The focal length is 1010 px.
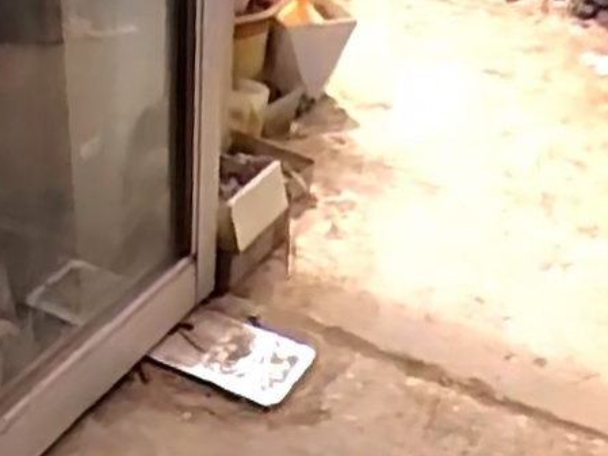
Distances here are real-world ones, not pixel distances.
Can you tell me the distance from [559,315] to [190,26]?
668mm

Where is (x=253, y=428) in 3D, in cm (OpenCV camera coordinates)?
(-6.2, 25.0, 124.6)

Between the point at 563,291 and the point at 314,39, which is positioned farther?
the point at 314,39

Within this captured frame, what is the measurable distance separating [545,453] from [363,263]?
0.453m

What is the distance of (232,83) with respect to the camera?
2058mm

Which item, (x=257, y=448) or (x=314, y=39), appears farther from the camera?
(x=314, y=39)

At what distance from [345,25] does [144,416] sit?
0.947 meters

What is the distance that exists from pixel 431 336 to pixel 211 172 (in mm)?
385

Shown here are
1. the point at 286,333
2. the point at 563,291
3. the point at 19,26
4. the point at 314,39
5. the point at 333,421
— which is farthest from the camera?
the point at 314,39

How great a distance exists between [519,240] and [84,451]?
2.685ft

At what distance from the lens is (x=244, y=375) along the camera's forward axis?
132.7cm

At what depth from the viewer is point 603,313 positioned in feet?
4.916

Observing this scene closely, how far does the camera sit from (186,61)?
1.304 m

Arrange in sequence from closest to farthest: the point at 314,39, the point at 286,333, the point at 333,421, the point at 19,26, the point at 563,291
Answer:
the point at 19,26
the point at 333,421
the point at 286,333
the point at 563,291
the point at 314,39

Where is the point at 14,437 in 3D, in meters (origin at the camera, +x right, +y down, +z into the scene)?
(-0.330, 0.238, 1.117)

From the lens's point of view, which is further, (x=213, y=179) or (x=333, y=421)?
(x=213, y=179)

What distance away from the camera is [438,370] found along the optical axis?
1.363m

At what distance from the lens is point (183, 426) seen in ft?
4.028

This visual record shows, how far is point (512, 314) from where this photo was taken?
58.68 inches

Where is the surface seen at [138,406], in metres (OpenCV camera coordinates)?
(-0.209, 0.226, 1.260)

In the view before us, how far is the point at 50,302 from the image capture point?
1.450 meters

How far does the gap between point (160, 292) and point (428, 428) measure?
1.257 feet

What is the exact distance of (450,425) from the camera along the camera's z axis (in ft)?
4.172
